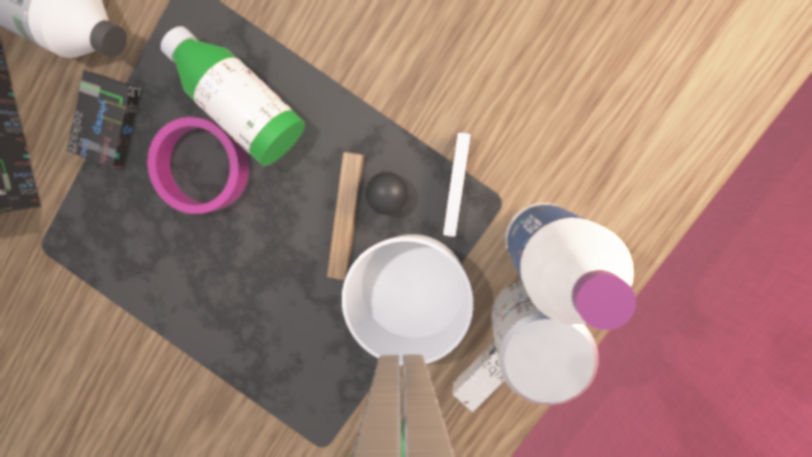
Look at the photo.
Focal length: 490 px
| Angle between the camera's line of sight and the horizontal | 80 deg |
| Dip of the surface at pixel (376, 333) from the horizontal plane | 84 deg |
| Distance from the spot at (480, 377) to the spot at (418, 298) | 9.4 cm |
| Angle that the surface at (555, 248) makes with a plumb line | 27 deg |
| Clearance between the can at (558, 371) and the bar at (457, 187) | 7.2 cm |
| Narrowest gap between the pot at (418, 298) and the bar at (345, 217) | 1.3 cm |
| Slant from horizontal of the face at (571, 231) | 64 deg |
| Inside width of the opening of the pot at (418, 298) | 11.1 cm |
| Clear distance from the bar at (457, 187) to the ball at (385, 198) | 3.8 cm |
